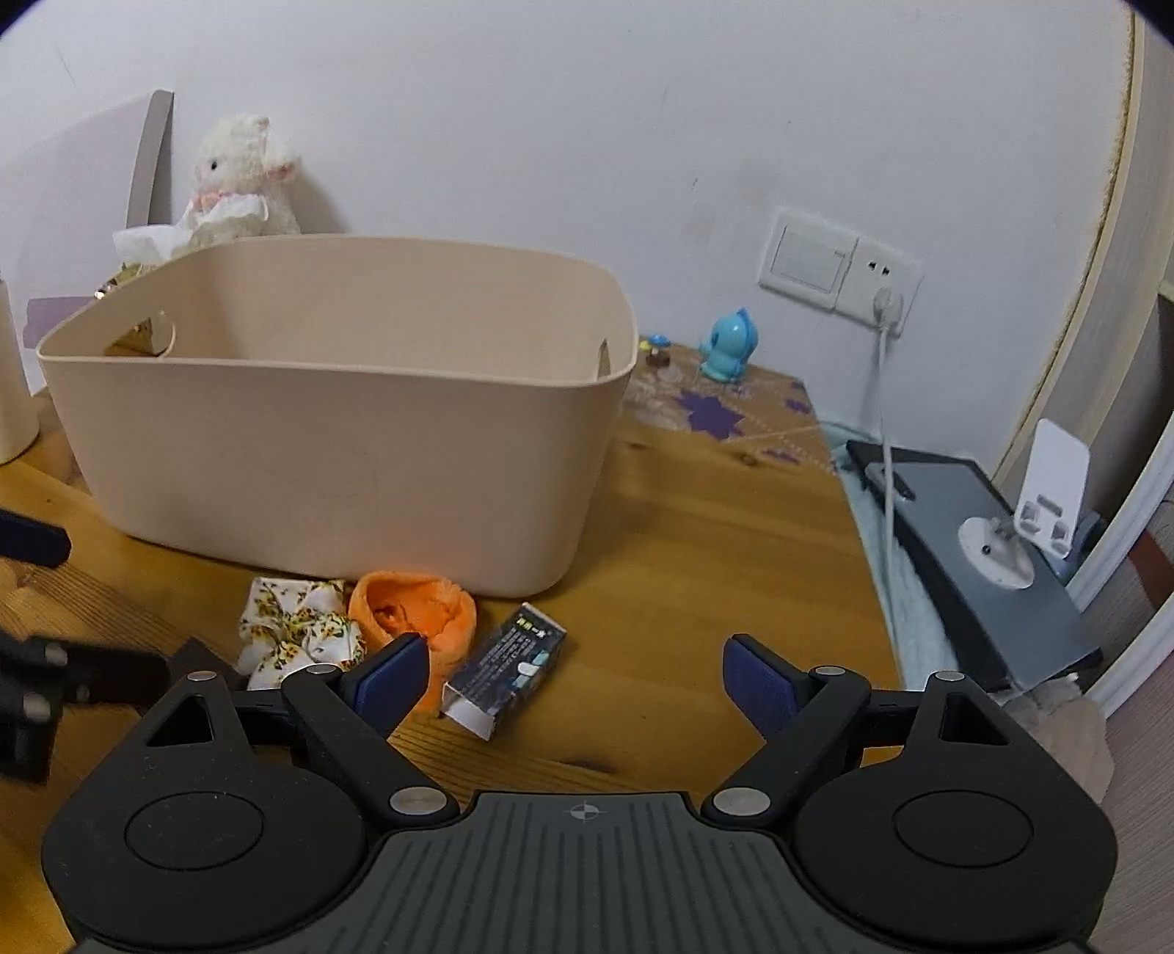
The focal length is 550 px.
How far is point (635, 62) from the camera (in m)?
0.39
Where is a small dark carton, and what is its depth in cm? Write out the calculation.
Location: (507, 667)
Edge pixels: (477, 647), (528, 694)
Apparent size = √((528 − 477)² + (694 − 647)²) = 69 px
True size ≈ 2.7 cm
Depth = focal length × true size ÷ apparent size = 550 × 2.7 ÷ 69 = 21.5 cm
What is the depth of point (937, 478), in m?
0.51
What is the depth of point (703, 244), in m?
0.50
